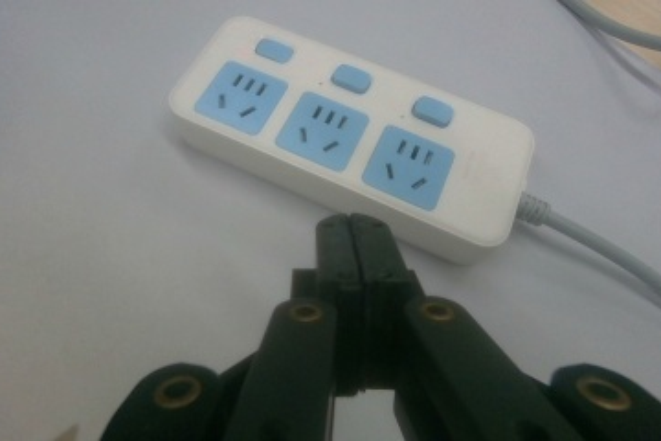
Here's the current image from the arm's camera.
Looking at the picture, what's the actual width of the white power strip at pixel x=366, y=140? 7.5 centimetres.
What's the distance to the white power strip at pixel x=366, y=140 from the camera position? 18.4 centimetres.
I'd like the real length of the white power strip at pixel x=366, y=140, please. 16.5 centimetres.
At what distance from the camera does the small blue button at pixel x=349, y=78 appear? 19.4 centimetres.
